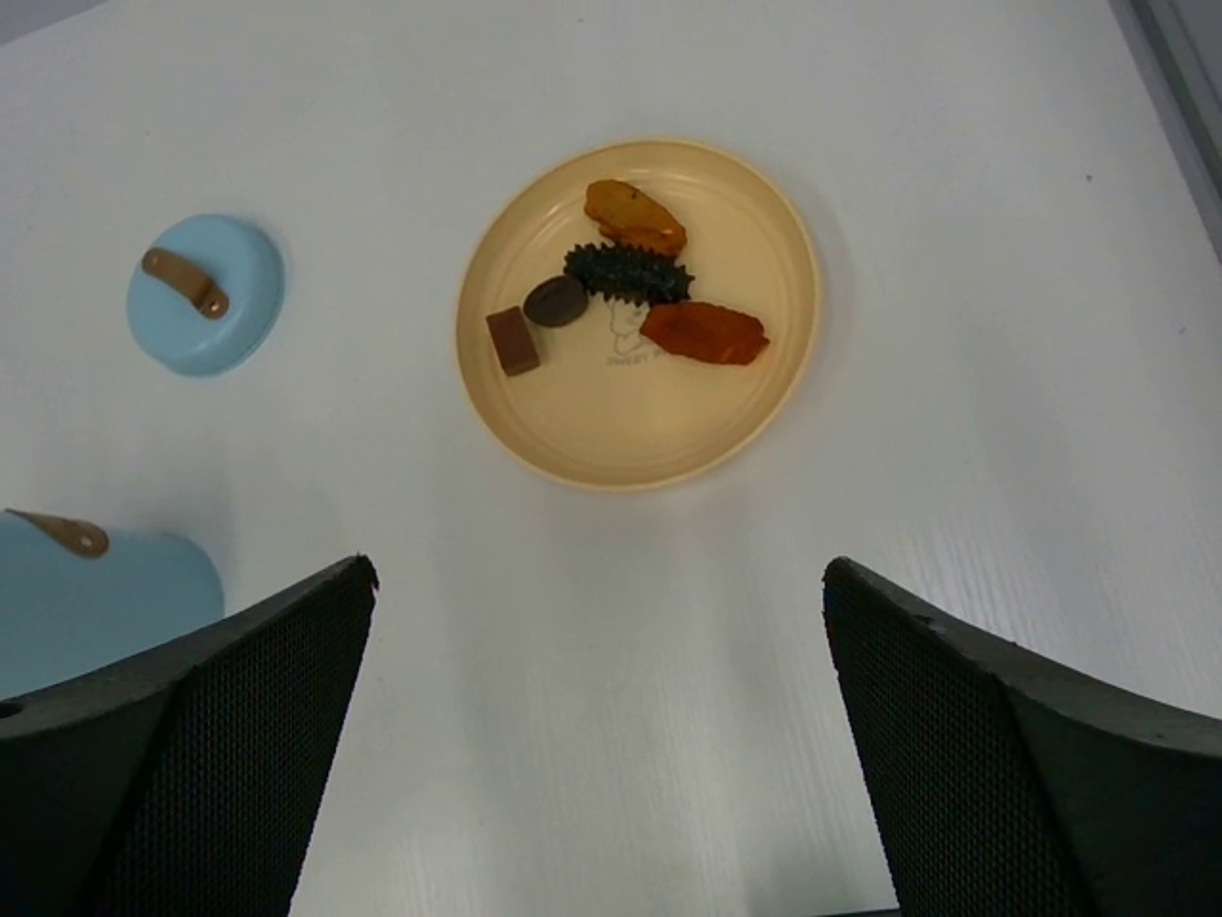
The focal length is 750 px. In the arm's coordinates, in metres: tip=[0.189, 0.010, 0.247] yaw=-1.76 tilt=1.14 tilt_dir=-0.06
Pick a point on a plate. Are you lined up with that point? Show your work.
Plate: pixel (617, 415)
Spot straight below the gripper: (724, 619)
Offset right in the image ≈ -0.055 m
Offset up in the image ≈ 0.110 m
Image right, in the arm's axes = (cos(yaw), sin(yaw)) = (cos(-1.76), sin(-1.76)) = (-0.188, -0.982)
Image up, in the arm's axes = (-sin(yaw), cos(yaw)) = (0.982, -0.188)
Move = offset right × image right + offset up × image up = -0.055 × (-0.188, -0.982) + 0.110 × (0.982, -0.188) = (0.118, 0.033) m
Target = tip + move = (0.189, 0.010) + (0.118, 0.033) = (0.307, 0.043) m
Distance to move = √(0.118² + 0.033²) = 0.123 m
Lined up (within 0.02 m)? 0.123 ≥ 0.02, so no
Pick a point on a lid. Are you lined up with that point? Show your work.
Lid: pixel (205, 291)
Spot straight below the gripper: (724, 619)
Offset right in the image ≈ -0.314 m
Offset up in the image ≈ 0.202 m
Image right, in the arm's axes = (cos(yaw), sin(yaw)) = (cos(-1.76), sin(-1.76)) = (-0.188, -0.982)
Image up, in the arm's axes = (-sin(yaw), cos(yaw)) = (0.982, -0.188)
Move = offset right × image right + offset up × image up = -0.314 × (-0.188, -0.982) + 0.202 × (0.982, -0.188) = (0.257, 0.270) m
Target = tip + move = (0.189, 0.010) + (0.257, 0.270) = (0.446, 0.280) m
Distance to move = √(0.257² + 0.270²) = 0.373 m
Lined up (within 0.02 m)? 0.373 ≥ 0.02, so no
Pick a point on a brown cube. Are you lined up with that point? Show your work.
Brown cube: pixel (506, 325)
Spot straight below the gripper: (724, 619)
Offset right in the image ≈ -0.115 m
Offset up in the image ≈ 0.162 m
Image right, in the arm's axes = (cos(yaw), sin(yaw)) = (cos(-1.76), sin(-1.76)) = (-0.188, -0.982)
Image up, in the arm's axes = (-sin(yaw), cos(yaw)) = (0.982, -0.188)
Move = offset right × image right + offset up × image up = -0.115 × (-0.188, -0.982) + 0.162 × (0.982, -0.188) = (0.181, 0.082) m
Target = tip + move = (0.189, 0.010) + (0.181, 0.082) = (0.370, 0.092) m
Distance to move = √(0.181² + 0.082²) = 0.199 m
Lined up (within 0.02 m)? 0.199 ≥ 0.02, so no
